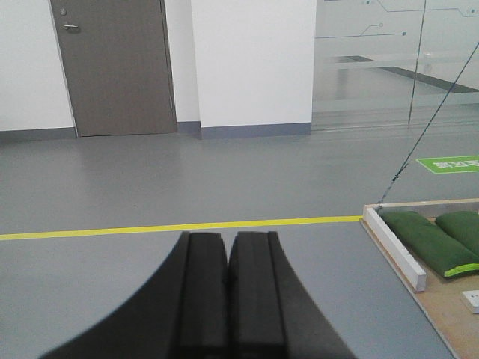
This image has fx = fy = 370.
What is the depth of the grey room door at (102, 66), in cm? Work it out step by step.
Real span ≈ 89.5 cm
Opposite edges: (64, 71), (169, 60)
Span in the image = sqrt((169 - 64)^2 + (71 - 60)^2) = 106 px
Distance = focal length * real span / span in the image = 370 * 89.5 / 106 = 312.4 cm
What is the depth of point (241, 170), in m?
2.52
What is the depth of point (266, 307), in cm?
8.9
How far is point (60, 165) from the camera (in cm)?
276.7
